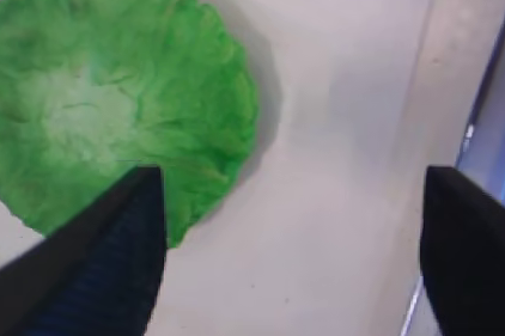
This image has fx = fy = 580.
how far do the fingers have to go forward to get to the lettuce located at (105, 92)
(Unit: centimetres)
Answer:
10.2
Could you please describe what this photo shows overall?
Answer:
A green, roundish, leaf-like item with wrinkles and a ruffled edge lies on a pale surface at the upper left. Two dark, blurry gripper fingers reach in from the lower left and lower right. A raised pale edge runs down the right side, with a bluish area beyond it.
what's the side-to-side gap from the fingers to the lettuce located at (105, 92)
(Unit: centimetres)
Answer:
7.1 left
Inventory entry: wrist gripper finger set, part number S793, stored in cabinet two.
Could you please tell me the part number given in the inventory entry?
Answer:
S793
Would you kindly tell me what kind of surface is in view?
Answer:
It is a smooth, pale, whitish surface with an edge along the right side.
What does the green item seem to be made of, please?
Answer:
Possibly thin plastic or fabric
